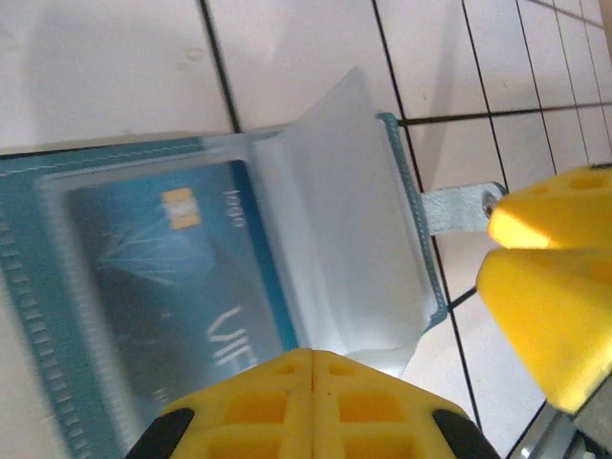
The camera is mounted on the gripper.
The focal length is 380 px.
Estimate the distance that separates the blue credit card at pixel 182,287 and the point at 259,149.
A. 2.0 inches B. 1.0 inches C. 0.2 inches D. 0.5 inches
A
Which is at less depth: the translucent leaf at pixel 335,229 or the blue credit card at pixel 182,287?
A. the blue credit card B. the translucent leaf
A
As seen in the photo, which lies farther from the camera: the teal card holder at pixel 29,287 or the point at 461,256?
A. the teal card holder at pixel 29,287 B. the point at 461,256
B
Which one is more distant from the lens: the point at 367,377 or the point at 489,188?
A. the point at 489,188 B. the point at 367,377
A
